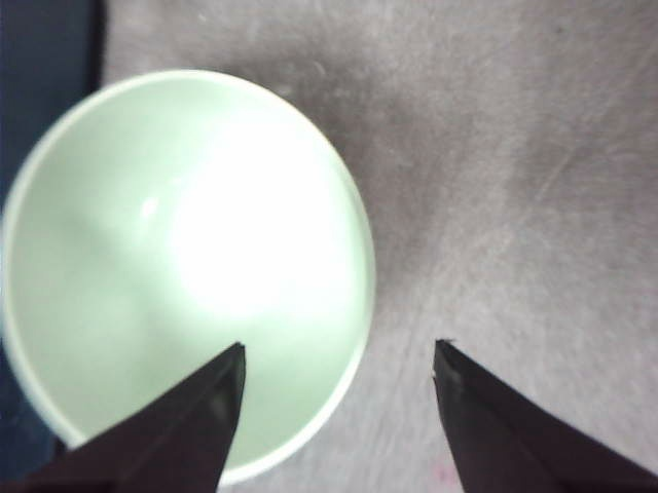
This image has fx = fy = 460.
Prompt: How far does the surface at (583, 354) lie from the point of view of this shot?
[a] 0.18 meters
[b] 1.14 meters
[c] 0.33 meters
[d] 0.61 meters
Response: a

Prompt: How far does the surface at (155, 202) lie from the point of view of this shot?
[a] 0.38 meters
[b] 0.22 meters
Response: b

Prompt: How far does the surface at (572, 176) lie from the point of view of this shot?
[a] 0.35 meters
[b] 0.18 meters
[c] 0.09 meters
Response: b

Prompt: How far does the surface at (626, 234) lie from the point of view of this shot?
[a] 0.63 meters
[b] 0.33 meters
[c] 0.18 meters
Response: c

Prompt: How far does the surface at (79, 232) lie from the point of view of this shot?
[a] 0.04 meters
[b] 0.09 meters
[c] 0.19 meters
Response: c

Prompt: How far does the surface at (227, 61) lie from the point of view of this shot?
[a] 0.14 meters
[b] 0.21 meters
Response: b

